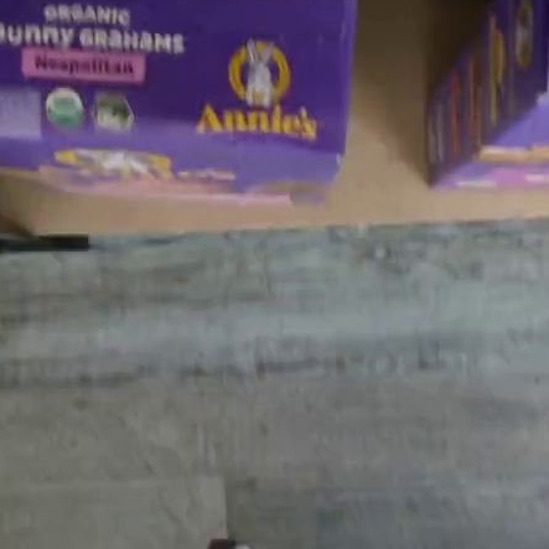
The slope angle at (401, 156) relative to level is 5 degrees.
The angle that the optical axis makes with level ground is 86 degrees.
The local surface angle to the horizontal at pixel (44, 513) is 0 degrees.
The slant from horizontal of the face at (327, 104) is 6 degrees.
